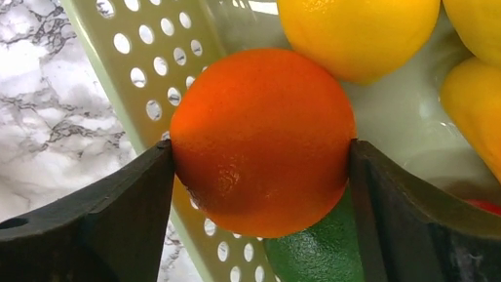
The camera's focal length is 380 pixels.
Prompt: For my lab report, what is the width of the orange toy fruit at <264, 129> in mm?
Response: 64

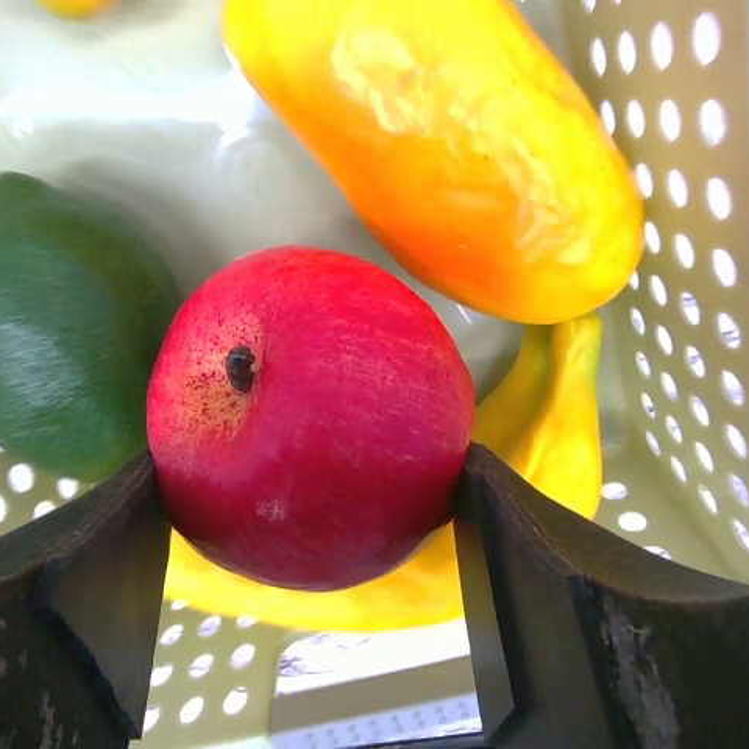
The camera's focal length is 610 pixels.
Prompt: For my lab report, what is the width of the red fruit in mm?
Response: 66

